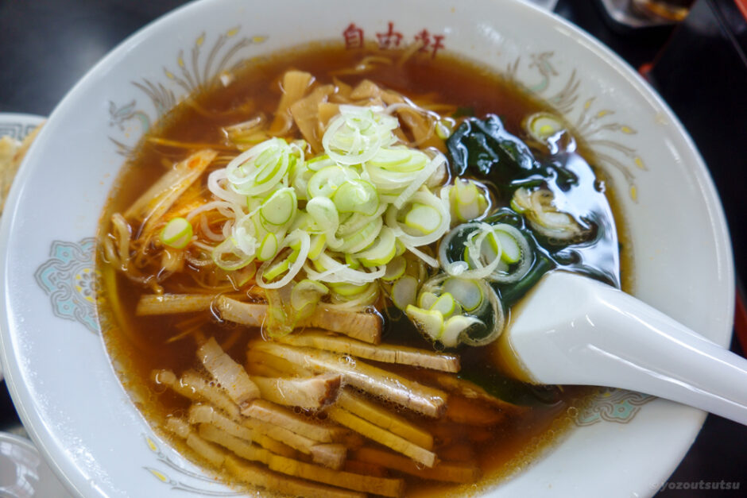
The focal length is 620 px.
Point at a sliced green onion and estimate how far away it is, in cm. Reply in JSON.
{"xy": [358, 134], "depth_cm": 17.0}
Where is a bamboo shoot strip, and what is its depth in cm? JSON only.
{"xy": [362, 376], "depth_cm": 16.3}
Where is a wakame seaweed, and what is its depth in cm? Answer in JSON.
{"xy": [489, 151], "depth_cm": 19.4}
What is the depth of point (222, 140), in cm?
19.9
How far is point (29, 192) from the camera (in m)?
0.167
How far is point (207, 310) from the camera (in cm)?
17.6
